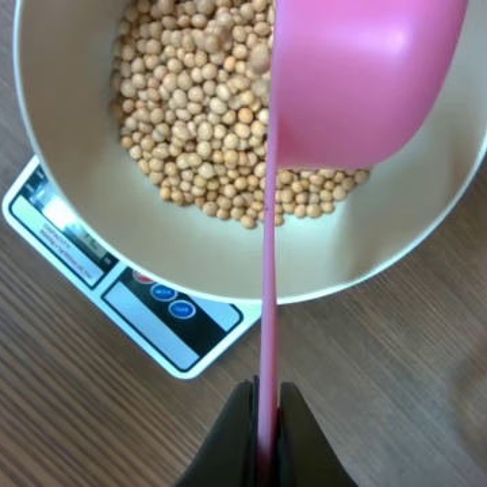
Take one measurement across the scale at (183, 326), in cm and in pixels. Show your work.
Actual size ≈ 15.3 cm
Edge pixels: (4, 199), (226, 348)
Apparent size = √((226 − 4)² + (348 − 199)²) = 267 px
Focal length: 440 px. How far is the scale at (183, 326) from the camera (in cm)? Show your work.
Distance = focal length × actual size ÷ apparent size = 440 × 15.3 ÷ 267 = 25.2 cm
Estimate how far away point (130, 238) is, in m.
0.170
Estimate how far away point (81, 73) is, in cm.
18.0
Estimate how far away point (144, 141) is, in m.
0.198
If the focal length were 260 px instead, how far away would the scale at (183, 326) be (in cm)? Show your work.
Distance = focal length × actual size ÷ apparent size = 260 × 15.3 ÷ 267 = 14.9 cm
